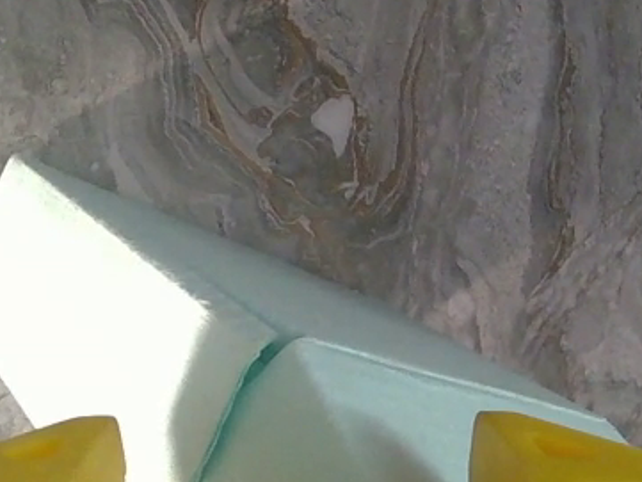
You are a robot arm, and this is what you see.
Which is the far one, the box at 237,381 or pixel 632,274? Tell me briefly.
Pixel 632,274, I'd say.
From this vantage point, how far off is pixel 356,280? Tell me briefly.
It's roughly 277 millimetres from the lens.
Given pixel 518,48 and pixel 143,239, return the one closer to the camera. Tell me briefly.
It's pixel 143,239.
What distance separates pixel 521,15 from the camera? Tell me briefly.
Roughly 297 millimetres.
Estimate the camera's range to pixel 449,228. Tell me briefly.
Close to 309 millimetres.
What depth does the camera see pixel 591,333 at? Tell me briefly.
Depth: 453 millimetres.
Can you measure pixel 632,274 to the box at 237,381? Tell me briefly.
About 422 millimetres.
